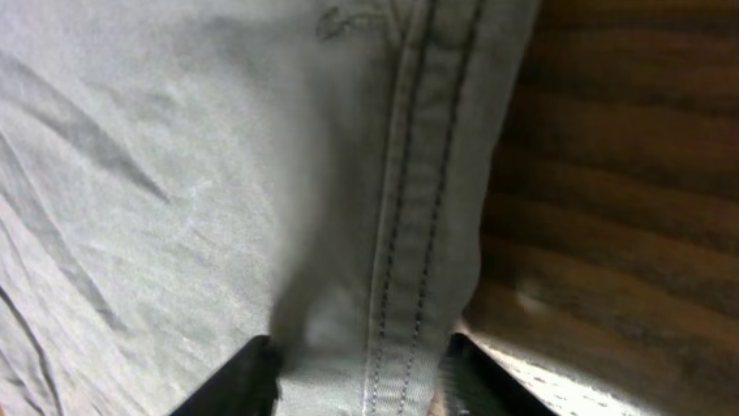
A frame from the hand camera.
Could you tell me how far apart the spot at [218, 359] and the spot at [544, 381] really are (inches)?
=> Approx. 3.6 in.
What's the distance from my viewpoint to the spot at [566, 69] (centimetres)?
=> Approx. 7.7 cm.
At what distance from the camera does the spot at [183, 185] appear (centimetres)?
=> Approx. 10.7 cm.
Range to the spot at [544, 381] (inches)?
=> Approx. 3.8 in.
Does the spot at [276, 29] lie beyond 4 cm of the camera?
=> Yes.
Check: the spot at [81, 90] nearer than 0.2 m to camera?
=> Yes.
